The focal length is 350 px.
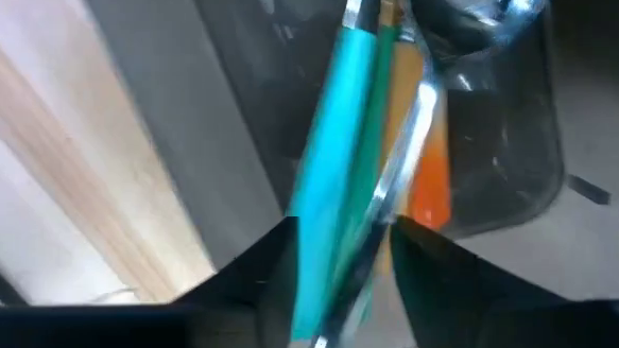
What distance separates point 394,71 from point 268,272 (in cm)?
6.7

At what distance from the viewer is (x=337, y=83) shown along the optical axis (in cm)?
10.1

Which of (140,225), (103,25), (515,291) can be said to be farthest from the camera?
(140,225)

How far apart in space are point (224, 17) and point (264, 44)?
19mm

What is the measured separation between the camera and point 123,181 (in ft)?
0.579

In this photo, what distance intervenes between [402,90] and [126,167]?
0.458 ft

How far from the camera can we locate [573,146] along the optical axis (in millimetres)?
138

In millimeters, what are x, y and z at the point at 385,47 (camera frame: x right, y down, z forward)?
(23, -37, 101)

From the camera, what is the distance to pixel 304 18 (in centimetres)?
13.6

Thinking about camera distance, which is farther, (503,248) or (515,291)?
(503,248)

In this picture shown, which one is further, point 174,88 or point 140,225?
point 140,225

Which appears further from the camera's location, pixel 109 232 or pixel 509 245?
pixel 109 232

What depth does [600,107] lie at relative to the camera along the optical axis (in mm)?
131

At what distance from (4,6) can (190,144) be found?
0.320 ft

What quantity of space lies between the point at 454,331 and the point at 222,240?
0.134 metres

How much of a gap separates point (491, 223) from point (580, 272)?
0.050 m

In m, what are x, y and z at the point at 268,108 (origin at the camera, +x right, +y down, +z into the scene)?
(-0.018, -0.028, 0.151)

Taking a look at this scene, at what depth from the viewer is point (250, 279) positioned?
0.067 metres

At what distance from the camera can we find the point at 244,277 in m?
0.067

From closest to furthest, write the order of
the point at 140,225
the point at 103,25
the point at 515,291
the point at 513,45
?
the point at 515,291 < the point at 513,45 < the point at 103,25 < the point at 140,225

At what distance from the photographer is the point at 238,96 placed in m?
0.151

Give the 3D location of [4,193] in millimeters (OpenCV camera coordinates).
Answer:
(-164, 11, 189)

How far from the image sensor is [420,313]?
82 millimetres
